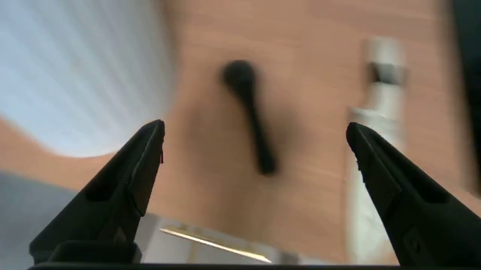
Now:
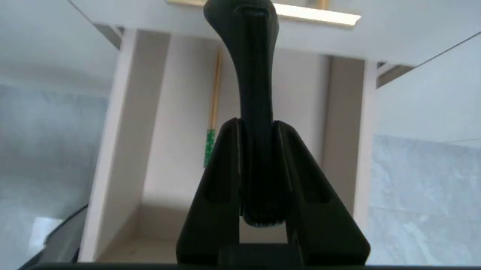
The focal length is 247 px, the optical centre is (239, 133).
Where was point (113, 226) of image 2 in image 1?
out of view
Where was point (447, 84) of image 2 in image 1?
out of view
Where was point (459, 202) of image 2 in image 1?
out of view
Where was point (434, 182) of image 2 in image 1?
out of view
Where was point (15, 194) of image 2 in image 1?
out of view
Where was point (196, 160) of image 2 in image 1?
out of view
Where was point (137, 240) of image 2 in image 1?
out of view
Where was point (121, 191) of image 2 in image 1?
out of view
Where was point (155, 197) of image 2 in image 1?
out of view
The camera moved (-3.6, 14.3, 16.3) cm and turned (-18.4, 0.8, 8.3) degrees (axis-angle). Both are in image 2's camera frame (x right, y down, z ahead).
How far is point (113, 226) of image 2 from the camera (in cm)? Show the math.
Match in image 1: out of view, so can't triangulate
Depth ≈ 34.7 cm
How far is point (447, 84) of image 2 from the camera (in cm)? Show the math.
Match in image 1: out of view, so can't triangulate
Depth ≈ 36.5 cm
